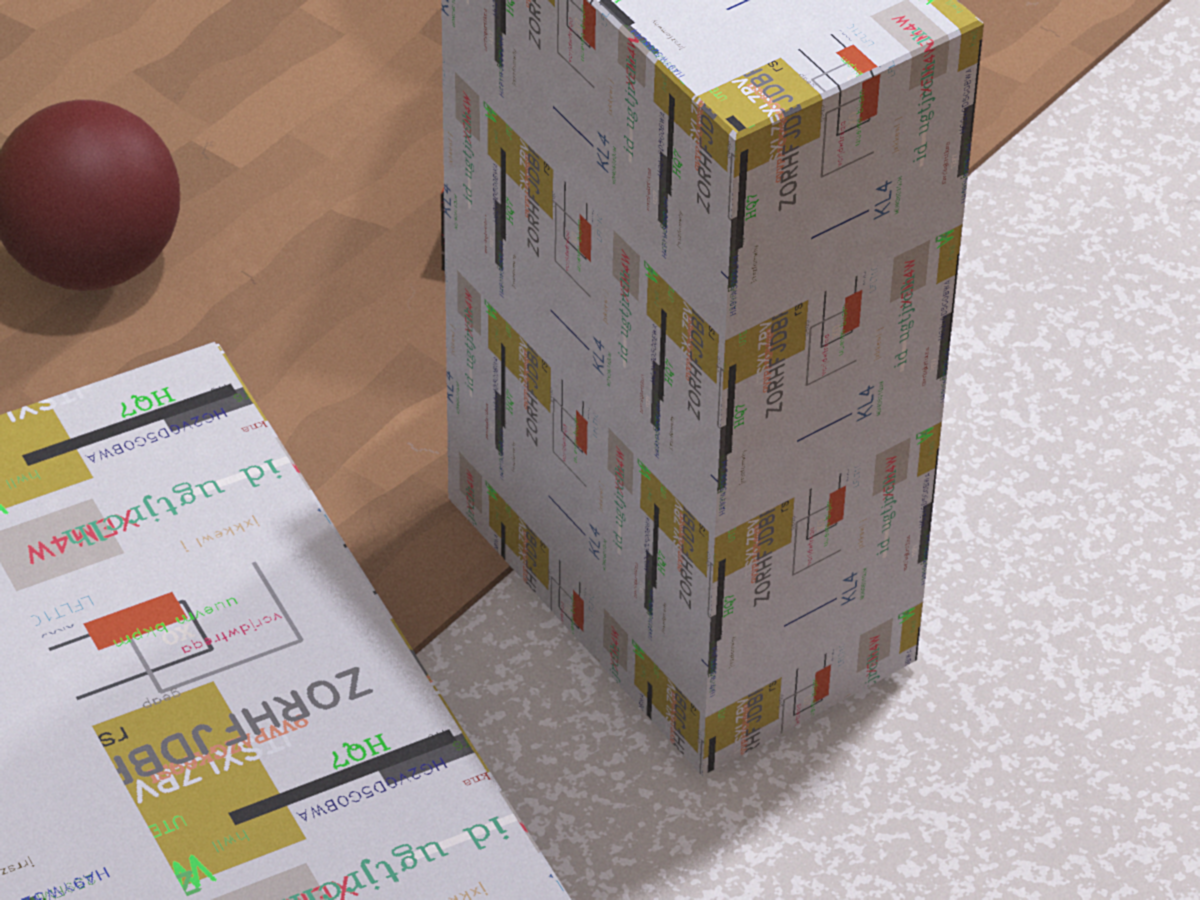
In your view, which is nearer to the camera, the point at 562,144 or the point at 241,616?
the point at 562,144

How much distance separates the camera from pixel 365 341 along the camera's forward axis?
1.010 m

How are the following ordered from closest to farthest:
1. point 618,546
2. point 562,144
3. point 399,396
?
point 562,144 → point 618,546 → point 399,396

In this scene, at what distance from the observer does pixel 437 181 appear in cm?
104.8

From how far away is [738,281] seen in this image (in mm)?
817

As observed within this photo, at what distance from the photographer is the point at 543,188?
2.840 feet

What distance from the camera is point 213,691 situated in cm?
91.3

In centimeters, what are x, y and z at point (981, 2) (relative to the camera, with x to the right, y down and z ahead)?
(9.6, -11.3, 109.6)

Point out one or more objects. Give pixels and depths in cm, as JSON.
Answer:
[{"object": "ball", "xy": [86, 195], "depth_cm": 98.8}]

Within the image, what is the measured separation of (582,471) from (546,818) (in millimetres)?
74

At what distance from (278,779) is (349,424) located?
12.0cm

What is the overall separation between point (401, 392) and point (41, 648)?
0.120m

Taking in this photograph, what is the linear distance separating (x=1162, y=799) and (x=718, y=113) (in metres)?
0.212

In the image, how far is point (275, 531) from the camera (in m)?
0.944

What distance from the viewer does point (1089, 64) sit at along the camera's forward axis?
108.1cm

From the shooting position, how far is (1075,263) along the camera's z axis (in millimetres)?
1035

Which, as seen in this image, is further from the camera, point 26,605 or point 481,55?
point 26,605

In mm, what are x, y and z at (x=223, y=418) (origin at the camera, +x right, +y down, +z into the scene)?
(-84, -7, 967)
